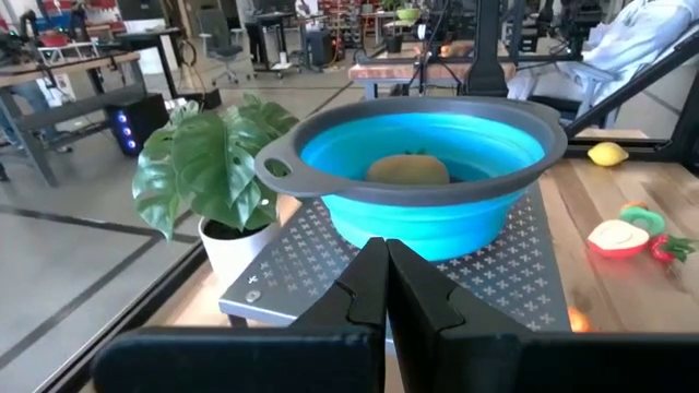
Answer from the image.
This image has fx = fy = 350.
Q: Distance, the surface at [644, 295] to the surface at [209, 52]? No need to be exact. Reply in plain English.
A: Estimated: 5313 mm.
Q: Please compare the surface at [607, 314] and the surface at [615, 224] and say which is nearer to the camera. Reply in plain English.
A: I'd say the surface at [607, 314].
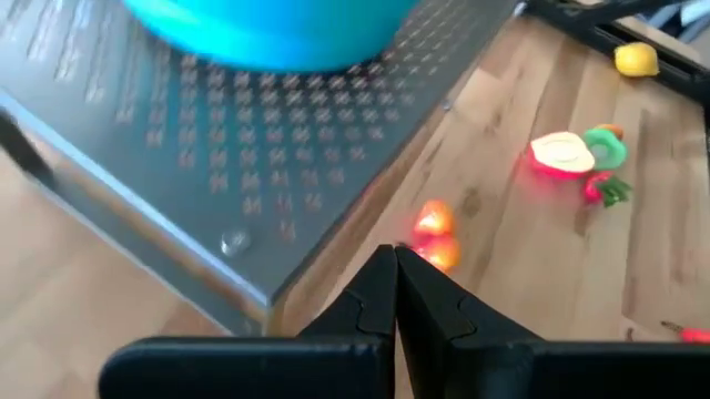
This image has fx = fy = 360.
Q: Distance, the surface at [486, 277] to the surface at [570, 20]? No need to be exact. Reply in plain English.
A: Estimated: 473 mm.
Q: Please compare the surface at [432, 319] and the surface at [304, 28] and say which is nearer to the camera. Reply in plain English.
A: I'd say the surface at [432, 319].
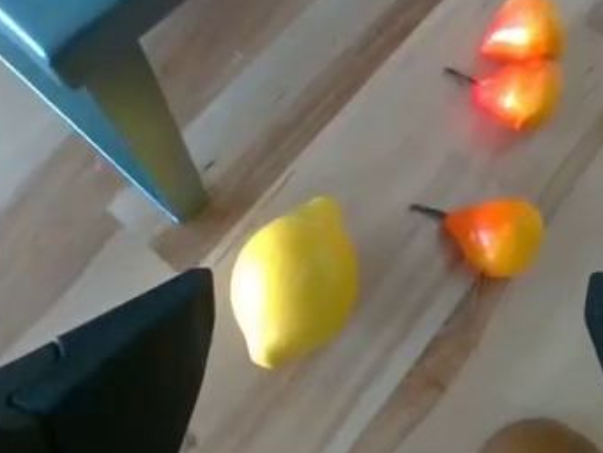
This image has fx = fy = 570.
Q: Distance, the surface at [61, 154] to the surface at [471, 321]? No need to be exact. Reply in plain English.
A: Estimated: 177 mm.
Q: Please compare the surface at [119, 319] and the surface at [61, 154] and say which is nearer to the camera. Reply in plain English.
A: I'd say the surface at [119, 319].
